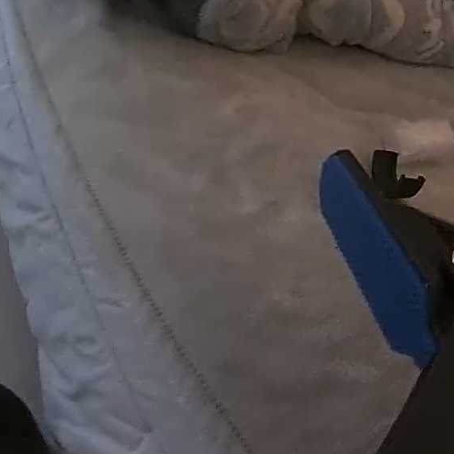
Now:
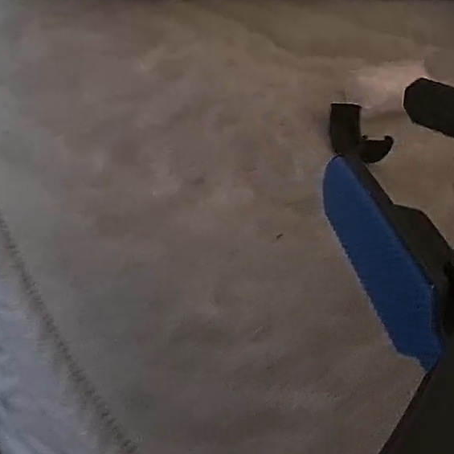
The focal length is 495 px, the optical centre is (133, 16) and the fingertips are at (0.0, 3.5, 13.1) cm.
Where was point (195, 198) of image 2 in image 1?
[273, 215]
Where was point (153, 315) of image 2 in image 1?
[242, 303]
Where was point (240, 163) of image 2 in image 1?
[306, 191]
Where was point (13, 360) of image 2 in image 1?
[107, 348]
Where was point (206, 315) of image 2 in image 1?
[284, 303]
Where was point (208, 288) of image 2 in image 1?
[286, 282]
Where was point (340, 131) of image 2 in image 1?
[380, 172]
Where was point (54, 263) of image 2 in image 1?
[161, 263]
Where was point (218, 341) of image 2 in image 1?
[293, 323]
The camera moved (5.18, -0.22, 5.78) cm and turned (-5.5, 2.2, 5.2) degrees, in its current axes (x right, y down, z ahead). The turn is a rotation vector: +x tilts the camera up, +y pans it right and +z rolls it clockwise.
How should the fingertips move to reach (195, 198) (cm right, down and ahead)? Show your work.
Match in image 1: (273, 215)
Lens distortion: too large to triangulate
Depth by eye ≈ 22.4 cm
Right of the camera ≈ 3.0 cm
Down from the camera ≈ 8.7 cm
Offset = (right, down, depth) − fingertips = (3.0, 8.7, 22.4) − (0.0, 3.5, 13.1) = (3.0, 5.2, 9.3) cm
Between the fingers? no
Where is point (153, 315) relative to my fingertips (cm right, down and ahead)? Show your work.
Match in image 1: (242, 303)
Lens distortion: too large to triangulate
Depth by eye ≈ 17.6 cm
Right of the camera ≈ 0.8 cm
Down from the camera ≈ 12.2 cm
Offset = (right, down, depth) − fingertips = (0.8, 12.2, 17.6) − (0.0, 3.5, 13.1) = (0.8, 8.7, 4.5) cm
Between the fingers? no
